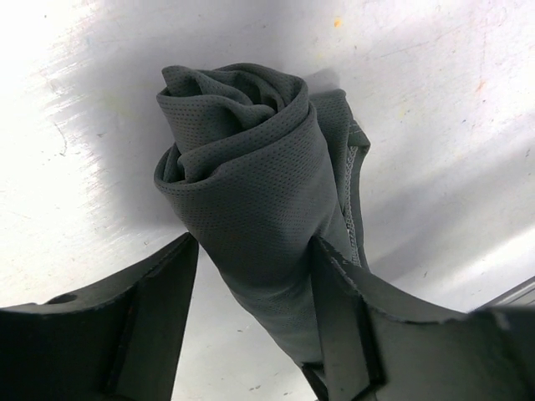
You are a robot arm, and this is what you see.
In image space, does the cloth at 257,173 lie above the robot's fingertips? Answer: Yes.
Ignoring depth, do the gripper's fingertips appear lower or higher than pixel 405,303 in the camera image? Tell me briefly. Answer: The gripper's fingertips are higher in the camera image.
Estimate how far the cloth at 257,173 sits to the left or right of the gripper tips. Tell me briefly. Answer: About 0.3 centimetres right, I think.
